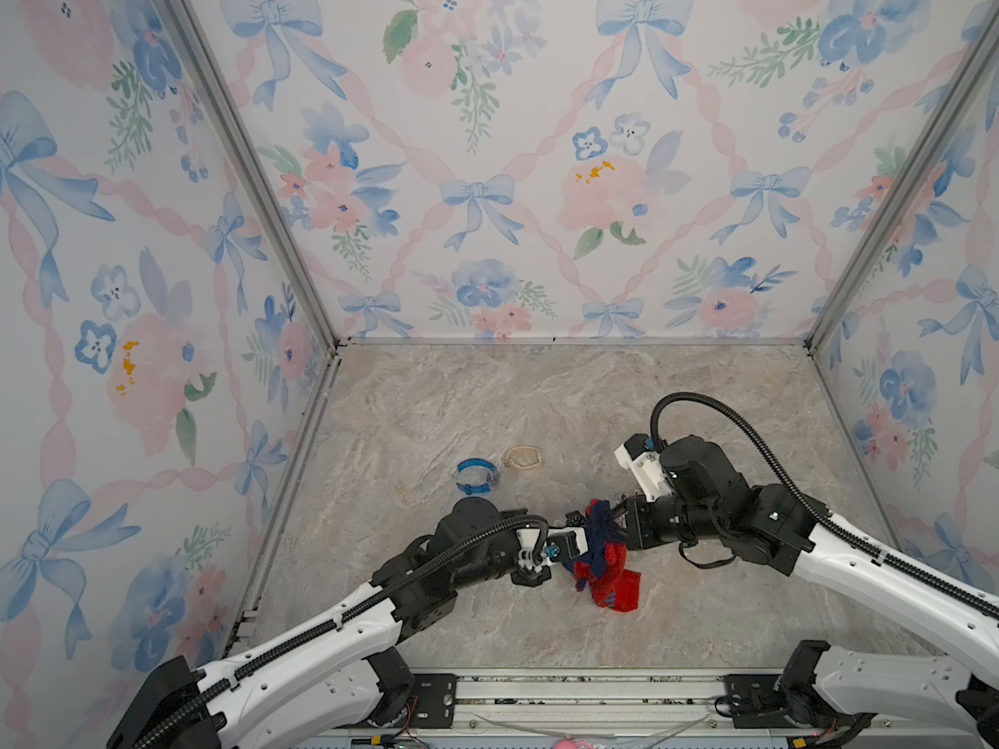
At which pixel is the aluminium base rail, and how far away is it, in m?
(502, 705), 0.767 m
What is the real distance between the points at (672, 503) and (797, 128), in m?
0.716
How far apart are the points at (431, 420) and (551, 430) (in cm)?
26.0
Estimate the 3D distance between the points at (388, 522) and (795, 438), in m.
0.840
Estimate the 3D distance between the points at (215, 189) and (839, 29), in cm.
104.4
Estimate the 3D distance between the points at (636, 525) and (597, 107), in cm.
70.0
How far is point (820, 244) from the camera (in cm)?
106.9
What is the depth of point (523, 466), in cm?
101.2
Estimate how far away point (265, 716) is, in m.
0.463
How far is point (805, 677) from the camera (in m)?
0.650
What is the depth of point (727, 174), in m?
0.955
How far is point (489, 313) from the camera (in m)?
1.210
